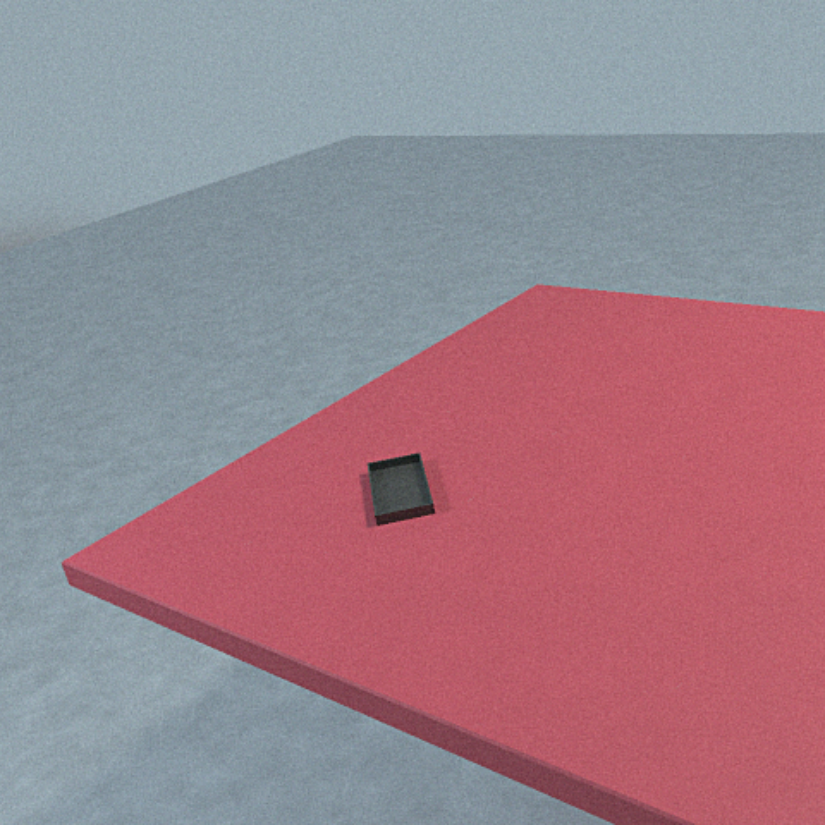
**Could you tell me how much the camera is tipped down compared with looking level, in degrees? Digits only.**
24

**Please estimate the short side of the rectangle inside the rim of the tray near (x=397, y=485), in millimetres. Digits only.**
53

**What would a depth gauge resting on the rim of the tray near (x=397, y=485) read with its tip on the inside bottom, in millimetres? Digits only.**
10

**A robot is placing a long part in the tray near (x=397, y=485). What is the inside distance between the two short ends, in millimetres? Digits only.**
110

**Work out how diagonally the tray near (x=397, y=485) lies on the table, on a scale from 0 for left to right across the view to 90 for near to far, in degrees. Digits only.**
84

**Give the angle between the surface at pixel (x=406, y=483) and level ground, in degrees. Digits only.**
0

